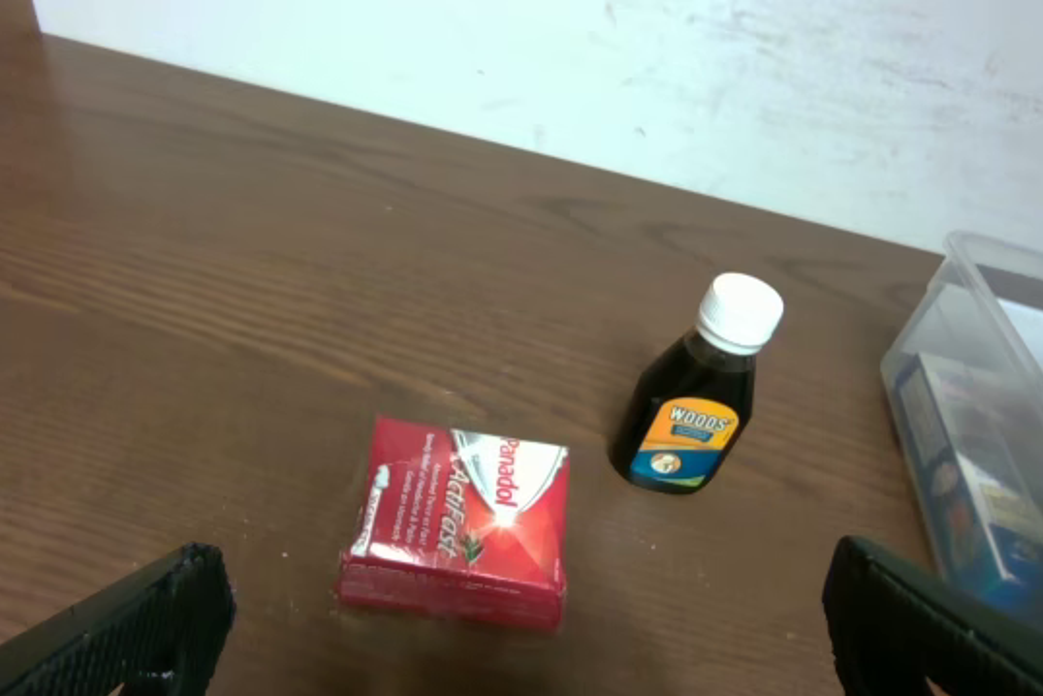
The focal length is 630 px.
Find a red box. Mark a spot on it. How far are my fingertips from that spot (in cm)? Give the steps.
Where the fingertips would meet: at (506, 573), depth ≈ 9.5 cm
Red box: at (460, 522), depth ≈ 23.9 cm
Forward = object depth - fingertip depth = 23.9 - 9.5 = 14.4 cm
Right of the fingertips ≈ -1.9 cm
Down from the fingertips ≈ 3.1 cm
Straight-line distance = √(forward² + right² + down²) = √(14.4² + (-1.9)² + 3.1²) = 14.9 cm
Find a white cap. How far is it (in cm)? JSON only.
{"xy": [739, 313], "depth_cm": 24.9}
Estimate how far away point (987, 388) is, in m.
0.302
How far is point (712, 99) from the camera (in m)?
0.542
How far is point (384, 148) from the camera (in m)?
0.549
